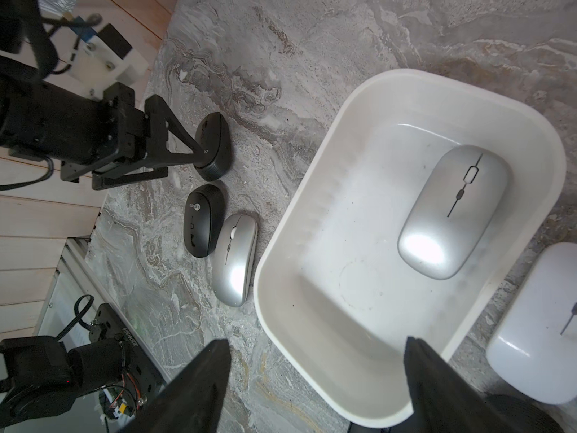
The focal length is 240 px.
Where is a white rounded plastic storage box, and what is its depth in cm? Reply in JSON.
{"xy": [343, 301], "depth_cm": 25.8}
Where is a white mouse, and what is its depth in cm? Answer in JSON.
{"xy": [560, 331], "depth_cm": 16.8}
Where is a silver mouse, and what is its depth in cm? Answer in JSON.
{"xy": [459, 199], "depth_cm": 20.4}
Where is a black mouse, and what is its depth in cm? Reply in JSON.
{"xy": [204, 209], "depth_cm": 32.6}
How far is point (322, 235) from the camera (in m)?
0.28
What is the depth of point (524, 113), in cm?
15.9
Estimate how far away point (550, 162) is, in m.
0.15
